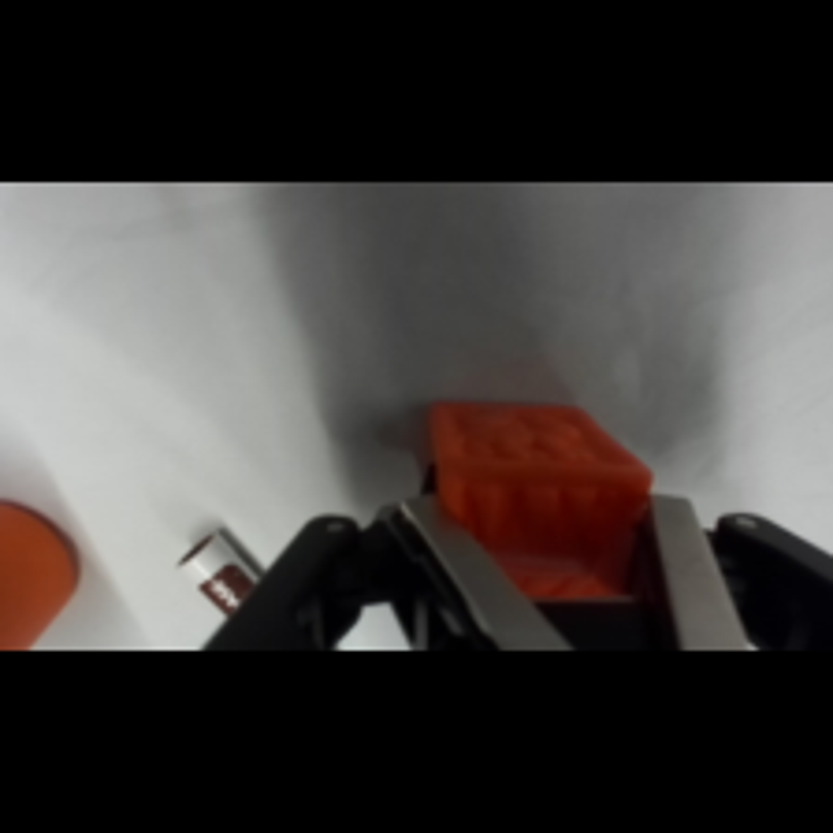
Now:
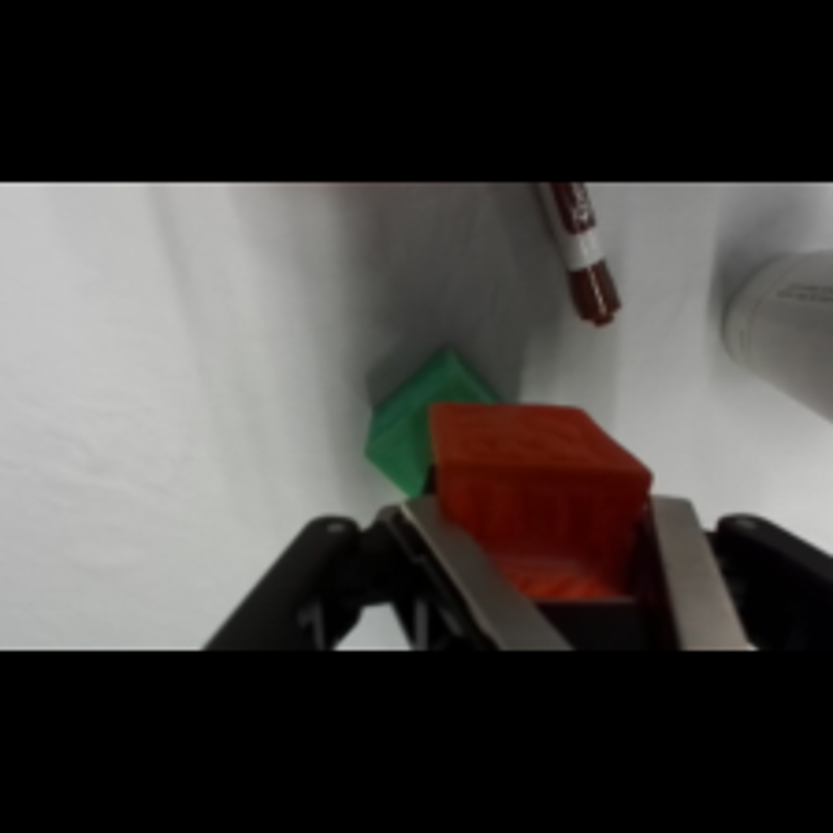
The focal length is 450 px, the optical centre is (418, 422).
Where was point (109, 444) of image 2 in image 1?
out of view
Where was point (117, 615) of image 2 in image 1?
out of view
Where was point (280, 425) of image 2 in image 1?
out of view
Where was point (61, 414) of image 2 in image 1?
out of view
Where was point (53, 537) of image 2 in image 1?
out of view
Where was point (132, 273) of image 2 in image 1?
out of view
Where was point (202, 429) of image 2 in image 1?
out of view
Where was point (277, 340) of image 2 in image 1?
out of view
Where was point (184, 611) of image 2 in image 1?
out of view
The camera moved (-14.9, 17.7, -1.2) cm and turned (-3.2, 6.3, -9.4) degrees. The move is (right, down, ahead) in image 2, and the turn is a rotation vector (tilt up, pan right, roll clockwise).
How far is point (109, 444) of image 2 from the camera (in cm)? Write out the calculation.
Match in image 1: out of view, so can't triangulate
Depth by eye: about 24.4 cm
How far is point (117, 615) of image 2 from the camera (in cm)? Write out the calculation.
Match in image 1: out of view, so can't triangulate
Depth by eye: about 28.5 cm
